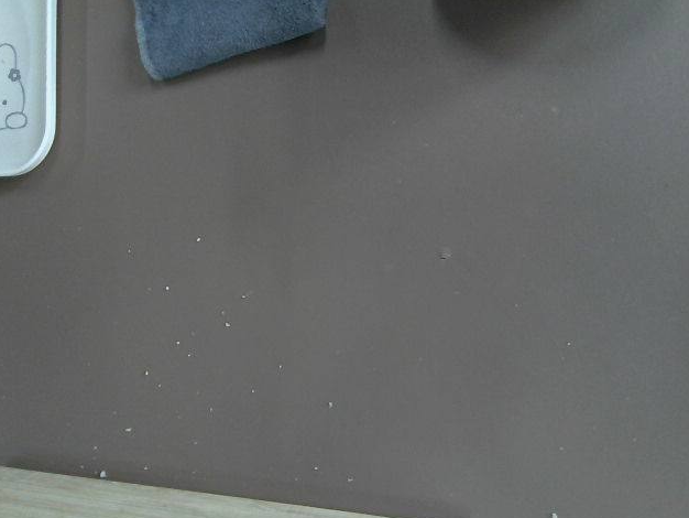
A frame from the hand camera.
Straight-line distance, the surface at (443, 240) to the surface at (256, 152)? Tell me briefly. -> Around 5.2 inches, point to point.
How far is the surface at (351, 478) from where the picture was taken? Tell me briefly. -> I'd say 12.3 inches.
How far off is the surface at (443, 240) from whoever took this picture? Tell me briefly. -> Estimated at 12.0 inches.
